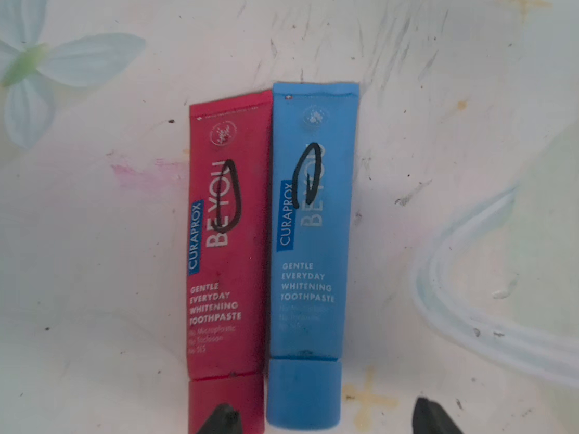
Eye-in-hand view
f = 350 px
1. need to line up on the red tube at x=230, y=124, how much each way
A rough figure will do. Spell it out.
left: two inches, up: two inches
2. need to line up on the blue tube at x=313, y=109, how much each way
A rough figure will do. Spell it out.
left: zero inches, up: two inches
3. Along the approach axis only, how far from the fingertips to the blue tube at x=313, y=109? A rough figure will do. Spell it out.
four inches
